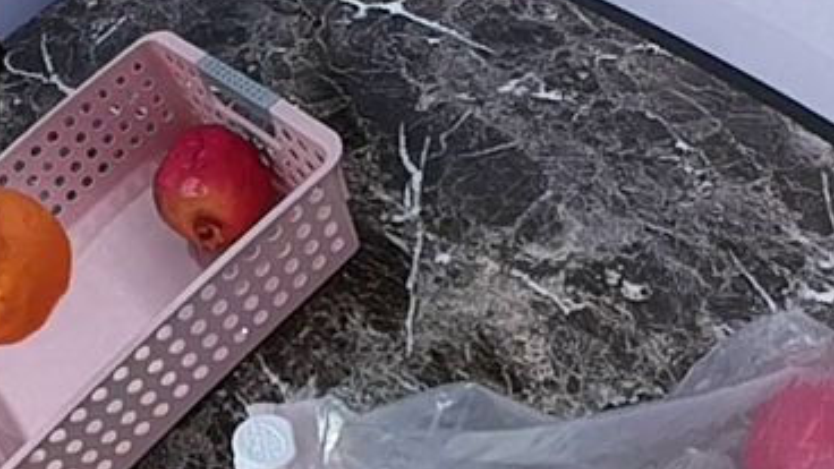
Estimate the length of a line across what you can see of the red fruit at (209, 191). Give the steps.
True size: about 6.8 cm
Edges: (179, 233), (248, 141)
Size in the image = sqrt((248 - 179)^2 + (233 - 141)^2) = 115 px
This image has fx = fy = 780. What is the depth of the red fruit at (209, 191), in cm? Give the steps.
Distance = focal length * true size / size in the image = 780 * 6.8 / 115 = 46.1 cm
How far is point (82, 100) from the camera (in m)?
0.470
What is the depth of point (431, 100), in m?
0.513
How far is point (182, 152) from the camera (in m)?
0.434
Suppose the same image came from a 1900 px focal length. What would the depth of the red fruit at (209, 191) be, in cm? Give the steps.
Distance = focal length * true size / size in the image = 1900 * 6.8 / 115 = 112.3 cm
